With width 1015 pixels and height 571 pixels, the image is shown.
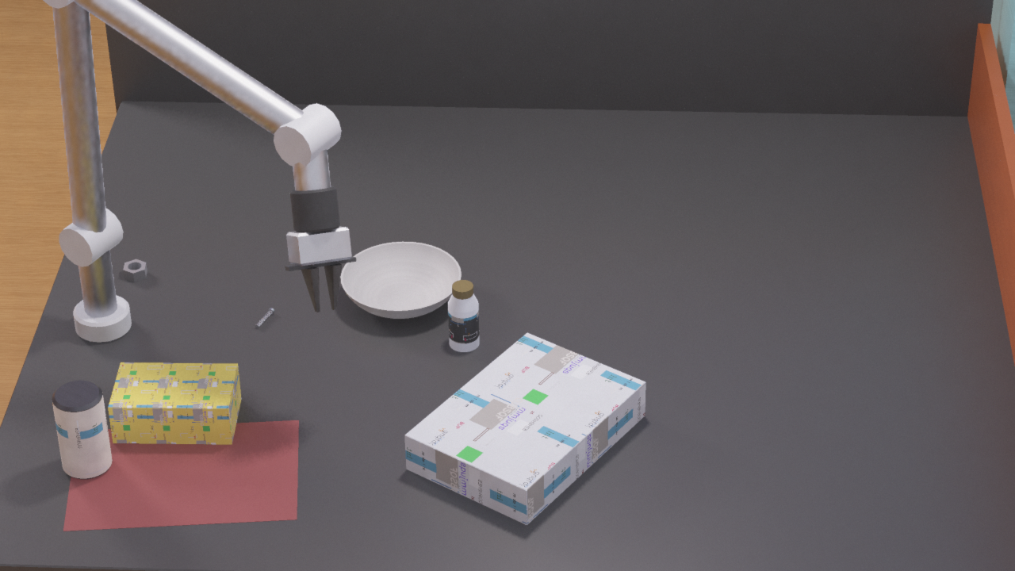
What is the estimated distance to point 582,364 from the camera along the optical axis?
10.734ft

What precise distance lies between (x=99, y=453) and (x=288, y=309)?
17.24 inches

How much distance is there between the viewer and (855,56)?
3852 mm

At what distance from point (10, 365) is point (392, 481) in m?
1.516

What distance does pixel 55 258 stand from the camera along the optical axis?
474.9 cm

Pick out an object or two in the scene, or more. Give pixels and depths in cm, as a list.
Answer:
- bowl (400, 279): 353.9 cm
- can (82, 429): 312.4 cm

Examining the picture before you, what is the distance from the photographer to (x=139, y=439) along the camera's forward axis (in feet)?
10.607

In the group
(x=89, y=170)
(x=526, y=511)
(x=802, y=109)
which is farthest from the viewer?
(x=802, y=109)

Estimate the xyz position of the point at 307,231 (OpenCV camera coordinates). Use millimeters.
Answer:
(-263, -70, 3127)

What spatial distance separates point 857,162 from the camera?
3793 mm

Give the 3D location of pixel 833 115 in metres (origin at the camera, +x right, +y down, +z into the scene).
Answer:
(0.534, -0.279, 3.913)

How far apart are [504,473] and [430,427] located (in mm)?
138

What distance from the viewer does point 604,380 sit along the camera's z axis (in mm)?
3242

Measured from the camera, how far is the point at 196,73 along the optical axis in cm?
310.7

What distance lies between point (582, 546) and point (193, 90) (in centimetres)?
128.0

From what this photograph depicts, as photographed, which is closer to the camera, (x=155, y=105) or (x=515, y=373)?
(x=515, y=373)

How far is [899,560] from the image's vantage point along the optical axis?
3.025 m

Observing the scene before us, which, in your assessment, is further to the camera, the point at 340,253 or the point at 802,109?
the point at 802,109
